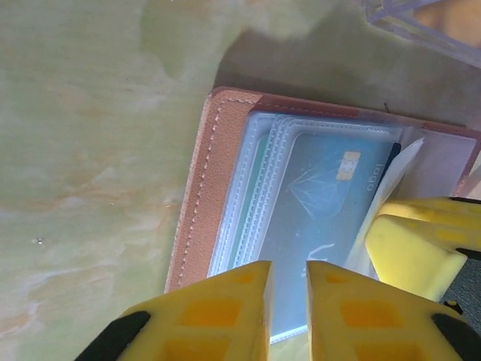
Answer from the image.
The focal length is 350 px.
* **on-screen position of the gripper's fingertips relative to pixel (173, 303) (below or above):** above
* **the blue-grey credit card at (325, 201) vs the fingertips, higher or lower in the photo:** higher
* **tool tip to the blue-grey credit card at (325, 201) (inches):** 1.3
